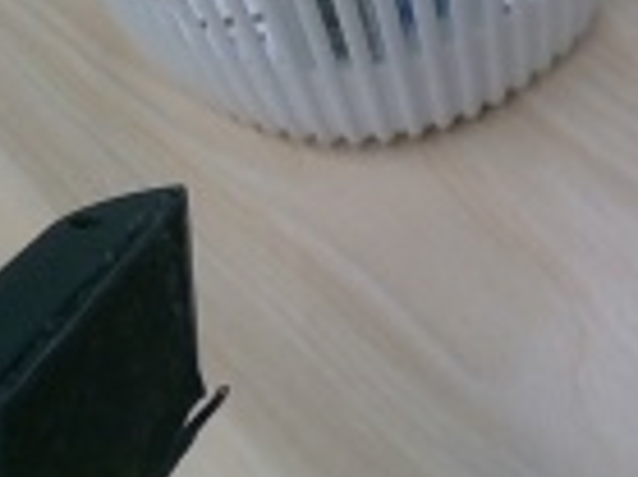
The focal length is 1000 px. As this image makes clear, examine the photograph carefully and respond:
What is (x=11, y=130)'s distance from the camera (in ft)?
0.93

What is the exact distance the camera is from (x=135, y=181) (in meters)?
0.26

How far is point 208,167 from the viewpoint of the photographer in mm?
259

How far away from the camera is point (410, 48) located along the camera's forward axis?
21.9 cm

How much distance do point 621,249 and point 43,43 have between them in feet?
0.58

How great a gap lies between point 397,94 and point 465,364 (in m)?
0.06

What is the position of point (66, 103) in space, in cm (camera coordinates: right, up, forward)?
(-6.7, 3.7, 28.3)

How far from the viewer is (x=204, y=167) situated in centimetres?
25.9

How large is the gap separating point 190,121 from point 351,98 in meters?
0.06

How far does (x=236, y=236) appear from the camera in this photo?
0.24 meters

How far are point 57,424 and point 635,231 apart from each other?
170 millimetres

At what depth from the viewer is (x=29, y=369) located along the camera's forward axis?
7.1 centimetres

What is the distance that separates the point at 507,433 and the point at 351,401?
34mm

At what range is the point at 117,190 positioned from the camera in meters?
0.26

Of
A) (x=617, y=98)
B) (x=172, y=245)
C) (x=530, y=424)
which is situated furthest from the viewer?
(x=617, y=98)

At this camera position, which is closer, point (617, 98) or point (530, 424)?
point (530, 424)

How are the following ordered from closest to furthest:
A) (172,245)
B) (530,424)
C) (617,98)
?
1. (172,245)
2. (530,424)
3. (617,98)

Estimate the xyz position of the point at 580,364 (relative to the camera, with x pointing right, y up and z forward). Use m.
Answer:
(0.055, -0.026, 0.205)

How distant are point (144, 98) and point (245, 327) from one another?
81 millimetres

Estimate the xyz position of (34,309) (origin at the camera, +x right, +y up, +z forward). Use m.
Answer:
(-0.020, -0.005, 0.077)

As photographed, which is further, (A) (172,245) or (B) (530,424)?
(B) (530,424)

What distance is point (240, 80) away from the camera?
0.24 m
